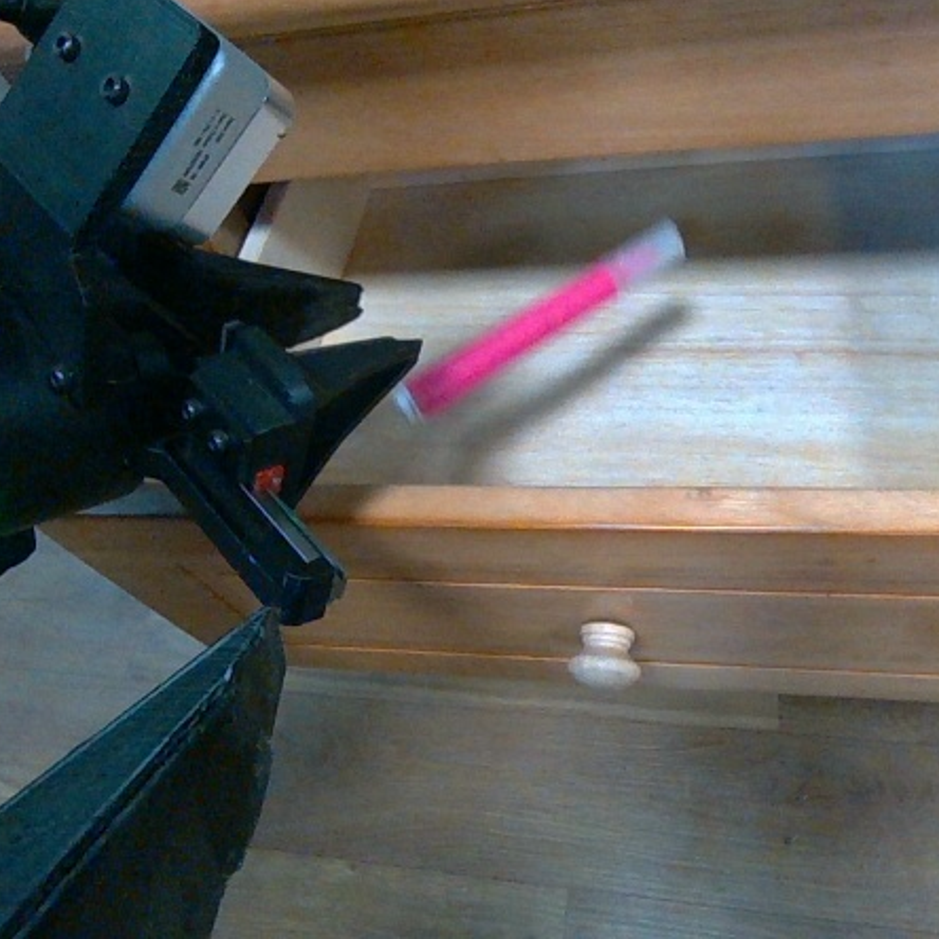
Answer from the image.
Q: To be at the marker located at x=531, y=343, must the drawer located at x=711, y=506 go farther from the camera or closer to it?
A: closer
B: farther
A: B
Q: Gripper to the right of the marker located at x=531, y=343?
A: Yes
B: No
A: A
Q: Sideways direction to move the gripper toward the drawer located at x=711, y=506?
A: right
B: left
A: A
